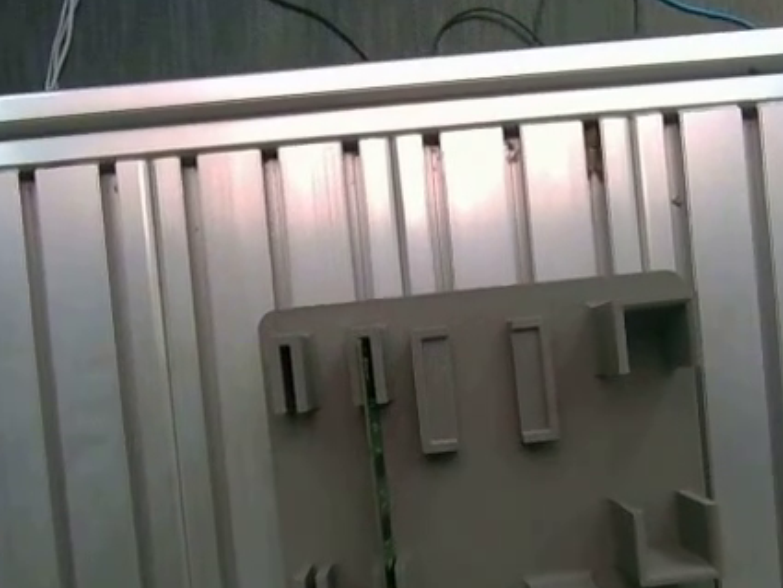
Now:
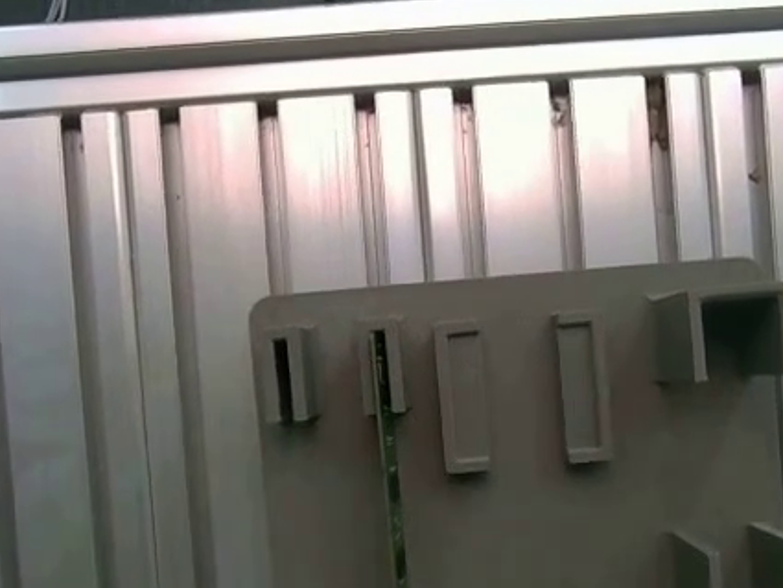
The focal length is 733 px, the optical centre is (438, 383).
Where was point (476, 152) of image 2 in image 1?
[443, 185]
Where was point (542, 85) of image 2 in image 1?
[497, 130]
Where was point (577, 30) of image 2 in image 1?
[525, 83]
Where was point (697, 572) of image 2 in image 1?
[628, 529]
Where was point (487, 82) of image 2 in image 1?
[451, 128]
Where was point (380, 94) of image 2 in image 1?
[363, 141]
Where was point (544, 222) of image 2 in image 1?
[501, 242]
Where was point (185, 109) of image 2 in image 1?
[201, 156]
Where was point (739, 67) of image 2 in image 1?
[661, 111]
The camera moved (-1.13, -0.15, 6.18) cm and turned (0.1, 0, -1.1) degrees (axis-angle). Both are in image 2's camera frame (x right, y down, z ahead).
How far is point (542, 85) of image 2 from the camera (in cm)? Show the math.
Same point in image 1: (497, 130)
Lens distortion: small
Without the rotation = (497, 130) rotated by (-0.1, 0, 1.1) degrees = (502, 133)
Shift in y = 133 − 85 = 48 px
Pixels from centre = 133 − 383 = -250 px
Depth = (focal length × move down − pixels from centre × move ahead) ÷ shift = (733 × (-0.15) − (-250) × 6.18) ÷ 48 = (-109.95 − (-1545)) ÷ 48 = 1435.05 ÷ 48 = 29.9 cm
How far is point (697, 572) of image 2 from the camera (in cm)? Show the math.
Same point in image 1: (628, 529)
Lens distortion: small
Without the rotation = (628, 529) rotated by (-0.1, 0, 1.1) degrees = (625, 534)
Shift in x = 625 − 697 = -72 px
Pixels from centre = 625 − 438 = 187 px
Depth = (focal length × move right − pixels from centre × move ahead) ÷ shift = (733 × (-1.13) − 187 × 6.18) ÷ (-72) = (-828.29 − 1155.66) ÷ (-72) = -1983.95 ÷ (-72) = 27.6 cm
